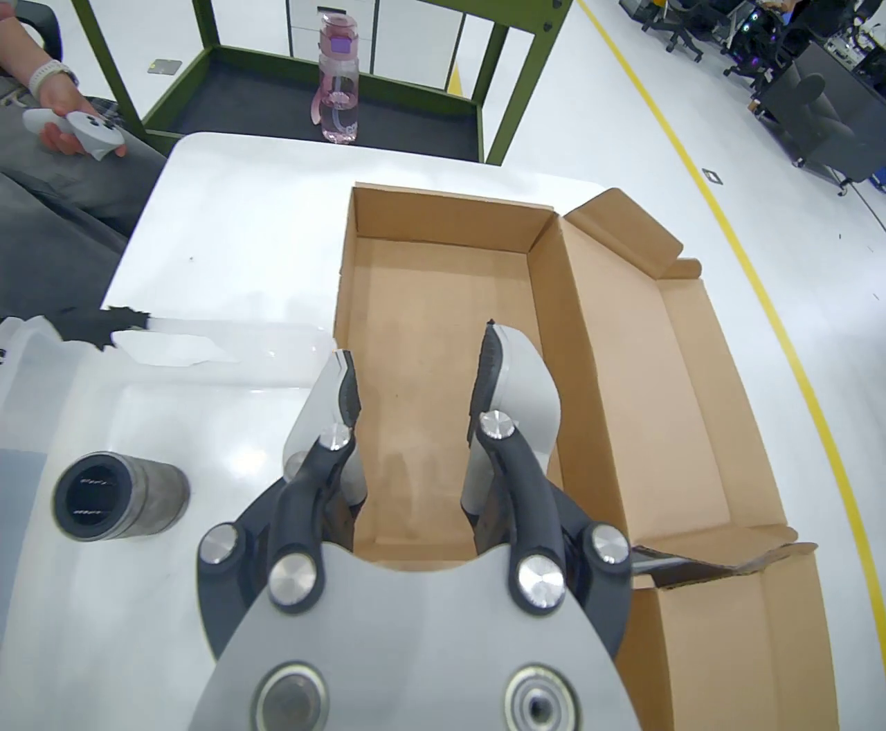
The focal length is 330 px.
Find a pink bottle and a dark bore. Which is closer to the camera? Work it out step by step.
Pink bottle: pixel (336, 82), depth ~ 61.6 cm
Dark bore: pixel (121, 495), depth ~ 18.7 cm
Depths: 18.7 < 61.6
Answer: dark bore
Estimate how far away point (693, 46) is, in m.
2.649
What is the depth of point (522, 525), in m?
0.066
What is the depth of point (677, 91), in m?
2.256
